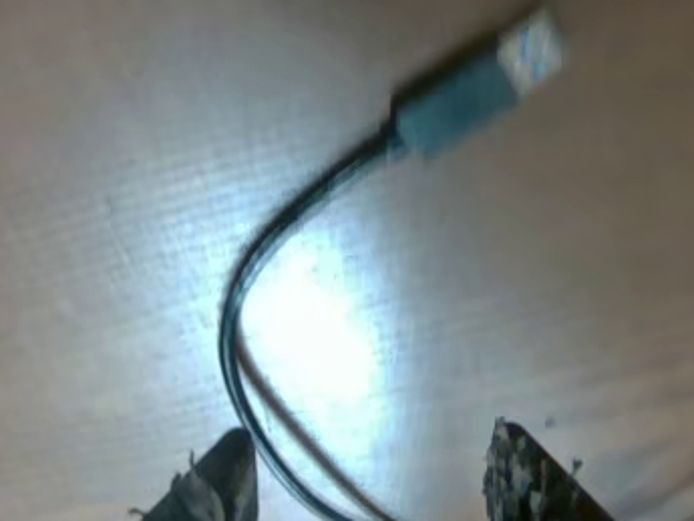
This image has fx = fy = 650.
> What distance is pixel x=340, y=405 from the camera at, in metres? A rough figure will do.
About 0.20 m
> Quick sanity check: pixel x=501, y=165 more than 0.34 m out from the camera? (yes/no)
No
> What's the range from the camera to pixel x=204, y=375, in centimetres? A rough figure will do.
About 20 cm
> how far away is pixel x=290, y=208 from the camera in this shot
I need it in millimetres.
About 171 mm
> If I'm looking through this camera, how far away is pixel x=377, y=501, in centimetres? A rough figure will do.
About 22 cm
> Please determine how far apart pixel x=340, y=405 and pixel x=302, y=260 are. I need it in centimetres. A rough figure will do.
About 5 cm
